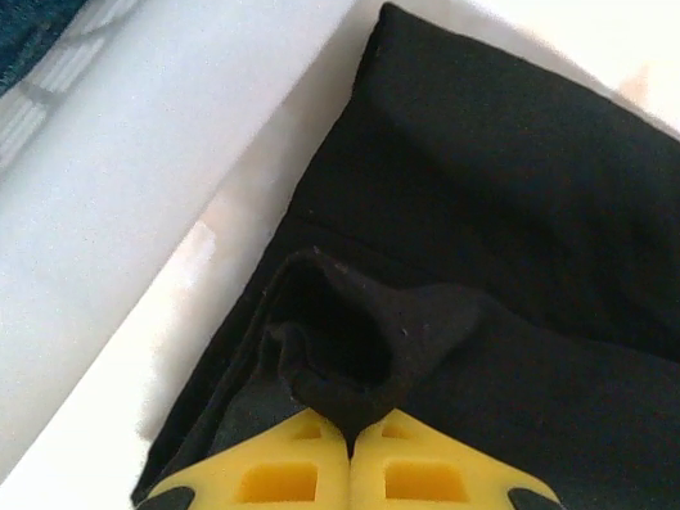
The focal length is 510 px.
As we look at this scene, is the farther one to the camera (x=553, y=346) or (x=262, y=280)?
(x=553, y=346)

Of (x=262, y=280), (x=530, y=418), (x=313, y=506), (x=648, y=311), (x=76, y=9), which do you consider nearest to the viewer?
(x=313, y=506)

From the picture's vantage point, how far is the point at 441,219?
177mm

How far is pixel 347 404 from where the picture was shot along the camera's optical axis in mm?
81

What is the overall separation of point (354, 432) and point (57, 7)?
0.121 metres

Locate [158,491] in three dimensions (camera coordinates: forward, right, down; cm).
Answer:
(6.3, -2.3, 2.9)

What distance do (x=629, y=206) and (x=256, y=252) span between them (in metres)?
0.150

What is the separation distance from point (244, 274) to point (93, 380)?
2.06 inches

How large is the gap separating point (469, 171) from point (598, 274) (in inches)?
3.14

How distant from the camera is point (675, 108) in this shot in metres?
0.217

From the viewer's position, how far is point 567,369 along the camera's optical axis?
19.7cm

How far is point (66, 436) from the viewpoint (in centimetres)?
14.4

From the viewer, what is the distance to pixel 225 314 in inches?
6.14

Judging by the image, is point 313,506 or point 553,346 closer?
point 313,506

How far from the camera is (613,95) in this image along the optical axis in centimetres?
20.3

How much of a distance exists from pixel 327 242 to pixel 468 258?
5.5 centimetres

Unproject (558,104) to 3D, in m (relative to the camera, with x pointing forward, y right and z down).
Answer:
(0.179, 0.078, -0.054)

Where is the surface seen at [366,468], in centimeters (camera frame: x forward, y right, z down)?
(6.9, 0.4, 2.9)

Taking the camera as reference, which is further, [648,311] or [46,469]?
[648,311]

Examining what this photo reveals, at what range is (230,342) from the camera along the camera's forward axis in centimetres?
15.4

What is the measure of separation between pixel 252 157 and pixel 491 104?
82mm

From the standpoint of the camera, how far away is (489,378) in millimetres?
185

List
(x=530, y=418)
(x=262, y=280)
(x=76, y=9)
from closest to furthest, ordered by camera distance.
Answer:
(x=76, y=9)
(x=262, y=280)
(x=530, y=418)
